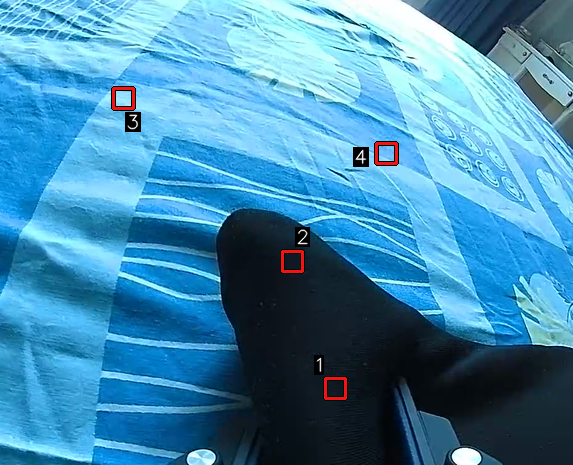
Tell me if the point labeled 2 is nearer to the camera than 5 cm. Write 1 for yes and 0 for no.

0

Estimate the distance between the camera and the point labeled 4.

about 25.8 cm

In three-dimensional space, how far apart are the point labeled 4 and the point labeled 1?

about 20.1 cm

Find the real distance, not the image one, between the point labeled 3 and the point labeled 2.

about 14.3 cm

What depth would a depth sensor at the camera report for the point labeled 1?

about 9.1 cm

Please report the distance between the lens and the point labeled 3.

about 18.3 cm

